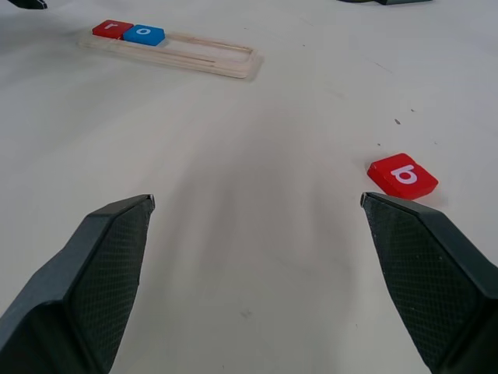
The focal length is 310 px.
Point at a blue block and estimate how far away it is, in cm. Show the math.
Pixel: (142, 34)
Edge pixels: (126, 31), (164, 38)
Apparent size = sqrt((164 - 126)**2 + (38 - 31)**2) = 39 px
Actual size ~ 3.8 cm
Distance = focal length * actual size / apparent size = 310 * 3.8 / 39 = 30.2 cm
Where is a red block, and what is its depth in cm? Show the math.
Pixel: (401, 178)
Edge pixels: (380, 160), (422, 196)
Apparent size = sqrt((422 - 380)**2 + (196 - 160)**2) = 55 px
Actual size ~ 3.4 cm
Distance = focal length * actual size / apparent size = 310 * 3.4 / 55 = 19.2 cm
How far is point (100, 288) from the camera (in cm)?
6.5
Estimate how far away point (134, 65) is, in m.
0.287
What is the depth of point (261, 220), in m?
0.175
